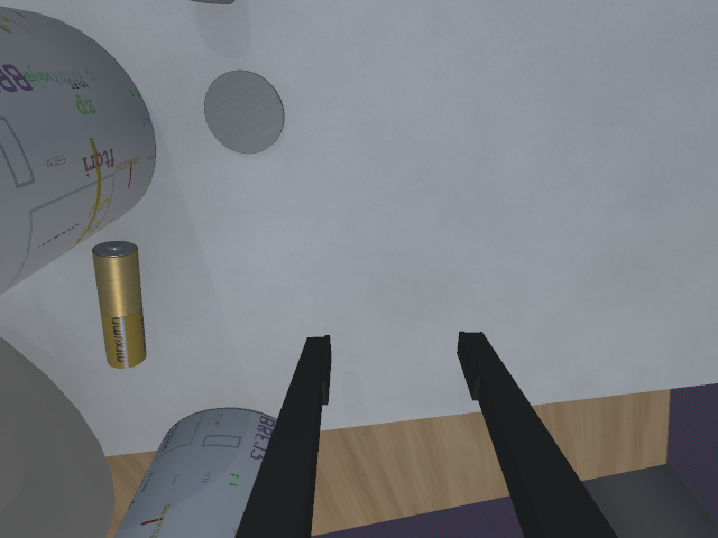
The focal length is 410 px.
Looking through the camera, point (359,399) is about 19.1 centimetres away.
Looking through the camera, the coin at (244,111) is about 13.3 centimetres away.
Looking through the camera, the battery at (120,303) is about 15.0 centimetres away.
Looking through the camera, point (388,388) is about 18.9 centimetres away.
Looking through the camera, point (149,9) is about 12.2 centimetres away.
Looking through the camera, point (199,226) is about 15.2 centimetres away.
